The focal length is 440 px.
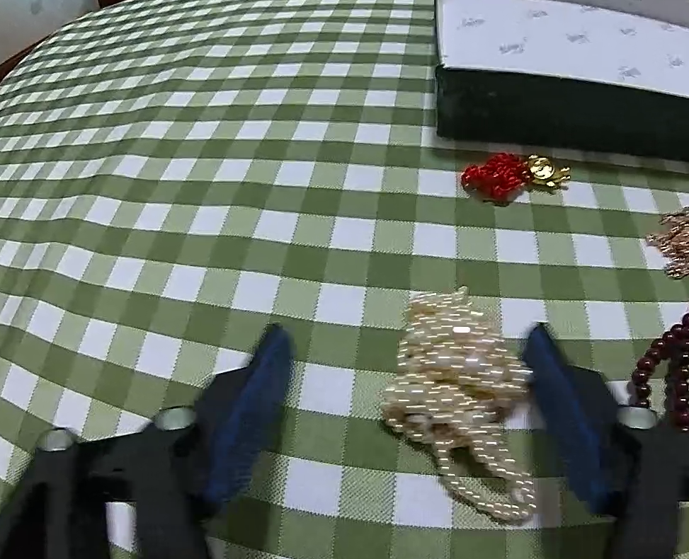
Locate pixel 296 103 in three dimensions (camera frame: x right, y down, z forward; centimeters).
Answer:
(-2.6, -8.6, 20.3)

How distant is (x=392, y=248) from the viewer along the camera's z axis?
5.79 inches

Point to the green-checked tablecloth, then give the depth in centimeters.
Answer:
(161, 206), 17.1 centimeters

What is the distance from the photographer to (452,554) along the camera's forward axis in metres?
0.09

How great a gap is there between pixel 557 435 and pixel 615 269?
0.08 metres

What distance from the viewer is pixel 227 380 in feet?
0.30

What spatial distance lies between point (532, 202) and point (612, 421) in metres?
0.10

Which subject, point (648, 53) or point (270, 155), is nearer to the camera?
point (270, 155)

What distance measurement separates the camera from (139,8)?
0.35m

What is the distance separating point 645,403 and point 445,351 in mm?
62

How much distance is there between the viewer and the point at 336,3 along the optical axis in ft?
0.93

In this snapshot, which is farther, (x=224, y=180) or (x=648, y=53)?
(x=648, y=53)

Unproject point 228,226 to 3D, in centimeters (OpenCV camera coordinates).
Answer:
(-4.4, -1.9, 16.1)

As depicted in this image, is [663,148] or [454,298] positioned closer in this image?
[454,298]

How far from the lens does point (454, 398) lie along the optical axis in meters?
0.11

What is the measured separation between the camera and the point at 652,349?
4.25 inches

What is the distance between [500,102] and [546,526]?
14.6 centimetres

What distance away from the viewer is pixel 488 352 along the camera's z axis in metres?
0.12
